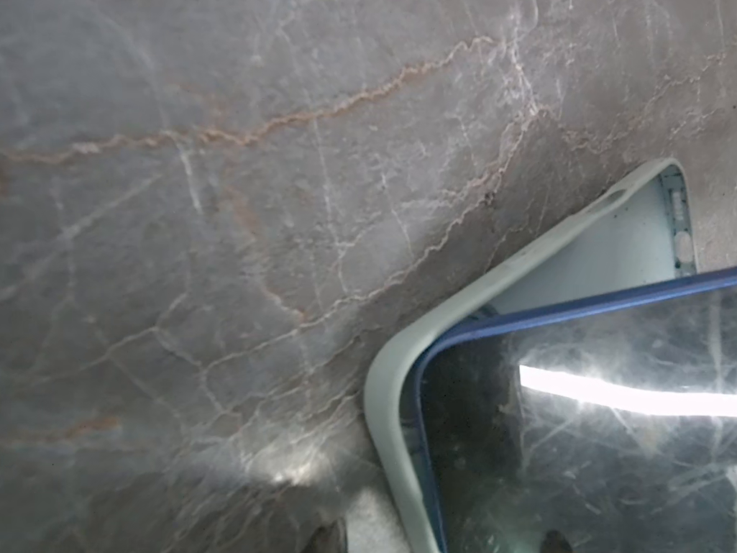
Please report the distance between the lens and pixel <470, 324>. Answer in a sentence. -> Pixel <470, 324> is at a depth of 101mm.
How far is pixel <714, 199> from me, looking through this camera? Answer in a sentence. -> The estimated depth of pixel <714, 199> from the camera is 202mm.
Is pixel <276, 433> at less than 200mm from the camera? -> Yes.
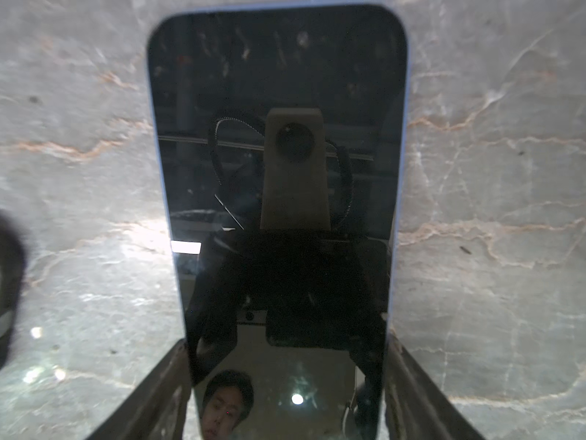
Please report the distance between the lens and pixel <206, 348>. Answer in a sentence. -> Pixel <206, 348> is at a depth of 94mm.
How far is pixel <97, 174> from me, looking through this camera? Answer in a sentence. -> The estimated depth of pixel <97, 174> from the camera is 86mm.
Is pixel <109, 161> at less than 200mm from the camera? -> Yes.
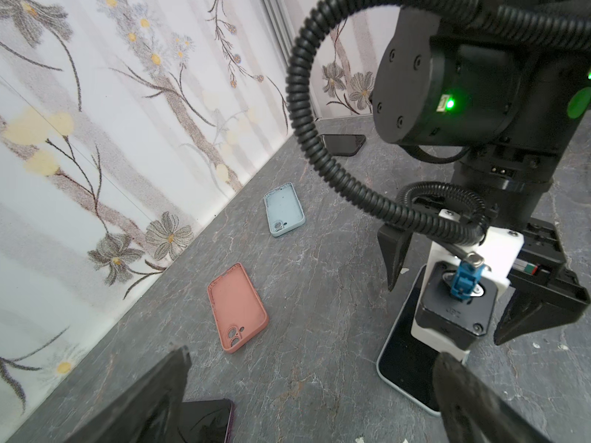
Please report the distance between the lens and pixel <260, 153>. Answer in a sentence. -> Pixel <260, 153> is at a depth of 782mm.
How far is pixel <330, 268> from me, looking through this camera? Answer in a sentence. -> The estimated depth of pixel <330, 268> from the camera is 391mm.
Is pixel <389, 267> at less than 100mm from the camera? -> No.
